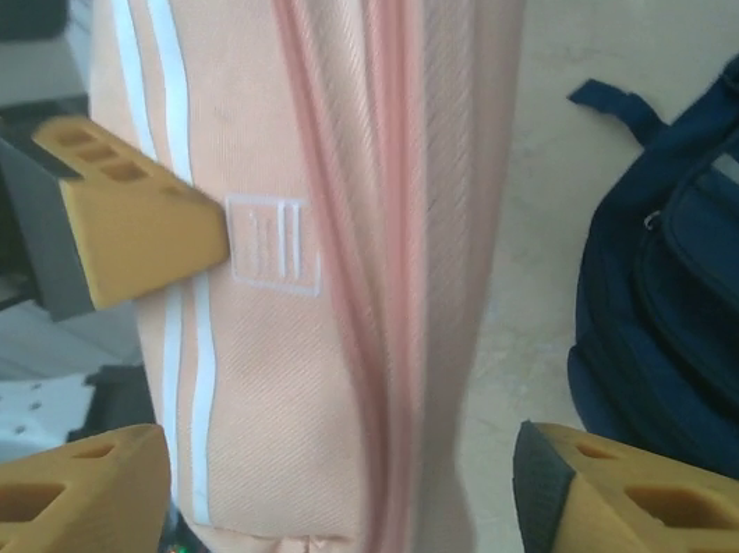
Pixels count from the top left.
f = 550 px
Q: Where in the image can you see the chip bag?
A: I can't see the chip bag here.
Q: What's the camera depth reading for point (x=195, y=347)?
A: Point (x=195, y=347) sits about 15.7 cm away.
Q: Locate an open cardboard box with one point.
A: I can't find the open cardboard box in this picture.
Q: Along the viewing direction, how far away is point (x=105, y=380)?
A: Somewhere near 40.4 cm.
Q: Find a navy bag. Give the pixel, then the depth in centimetres.
A: (x=692, y=296), 27.2 cm
